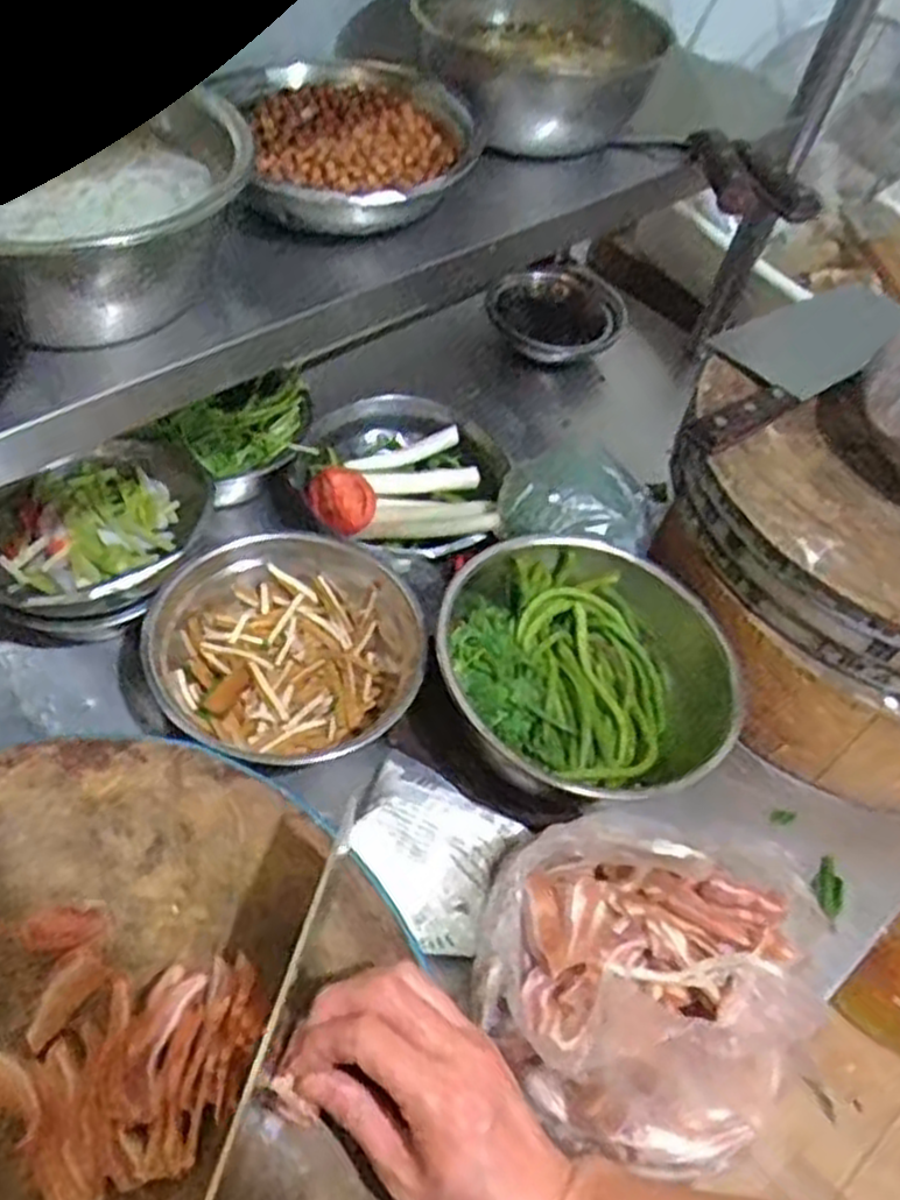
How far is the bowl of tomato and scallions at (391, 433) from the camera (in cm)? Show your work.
Edge pixels: (288, 468), (489, 534)
Actual span ≈ 20.4 cm
Span in the image = √((489 − 288)² + (534 − 468)²) = 212 px
Focal length ≈ 900 px
Depth = focal length × actual span / span in the image = 900 × 20.4 / 212 = 86.6 cm
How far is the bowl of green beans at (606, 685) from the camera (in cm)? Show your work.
Edge pixels: (438, 669), (738, 669)
Actual span ≈ 24.0 cm
Span in the image = 738 − 438 = 300 px
Depth = focal length × actual span / span in the image = 900 × 24.0 / 300 = 72.0 cm
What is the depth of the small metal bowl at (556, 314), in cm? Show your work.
Edge pixels: (486, 311), (626, 311)
Actual span ≈ 16.8 cm
Span in the image = 626 − 486 = 140 px
Depth = focal length × actual span / span in the image = 900 × 16.8 / 140 = 108.0 cm
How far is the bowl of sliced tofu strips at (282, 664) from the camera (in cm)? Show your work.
Edge pixels: (139, 649), (427, 649)
Actual span ≈ 23.3 cm
Span in the image = 427 − 139 = 288 px
Depth = focal length × actual span / span in the image = 900 × 23.3 / 288 = 72.8 cm
